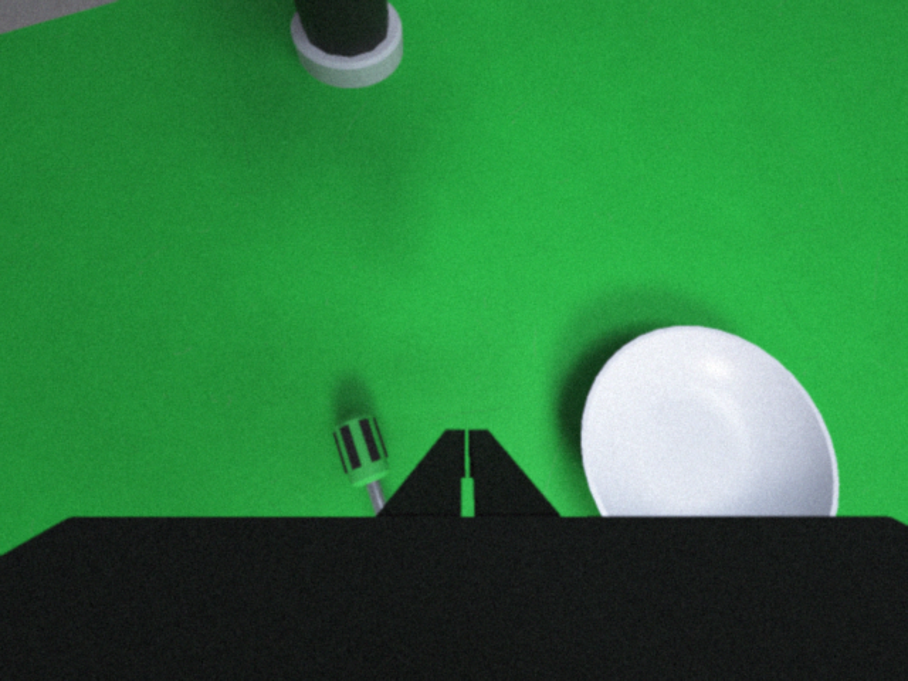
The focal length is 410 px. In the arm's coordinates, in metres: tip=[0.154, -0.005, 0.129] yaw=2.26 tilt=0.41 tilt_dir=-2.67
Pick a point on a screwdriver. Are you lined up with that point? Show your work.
Screwdriver: pixel (363, 454)
Where the gripper would land: (452, 443)
Error right in the image ≈ -0.053 m
Error up in the image ≈ -0.007 m
Image right, in the arm's axes = (cos(yaw), sin(yaw)) = (cos(2.26), sin(2.26)) = (-0.636, 0.772)
Image up, in the arm's axes = (-sin(yaw), cos(yaw)) = (-0.772, -0.636)
Move = error right * image right + error up * image up = -0.053 * (-0.636, 0.772) + (-0.007) * (-0.772, -0.636) = (0.039, -0.036) m
Goal = tip + move = (0.154, -0.005) + (0.039, -0.036) = (0.193, -0.041) m
Distance to move = sqrt(0.039^2 + (-0.036)^2) = 0.053 m
Lined up (within 0.02 m)? 0.053 >= 0.02, so no
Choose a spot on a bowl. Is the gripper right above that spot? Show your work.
Bowl: pixel (704, 432)
Where the gripper would land: (452, 443)
Error right in the image ≈ 0.168 m
Error up in the image ≈ 0.006 m
Image right, in the arm's axes = (cos(yaw), sin(yaw)) = (cos(2.26), sin(2.26)) = (-0.636, 0.772)
Image up, in the arm's axes = (-sin(yaw), cos(yaw)) = (-0.772, -0.636)
Move = error right * image right + error up * image up = 0.168 * (-0.636, 0.772) + 0.006 * (-0.772, -0.636) = (-0.111, 0.126) m
Goal = tip + move = (0.154, -0.005) + (-0.111, 0.126) = (0.043, 0.121) m
Distance to move = sqrt((-0.111)^2 + 0.126^2) = 0.168 m
Lined up (within 0.02 m)? 0.168 >= 0.02, so no
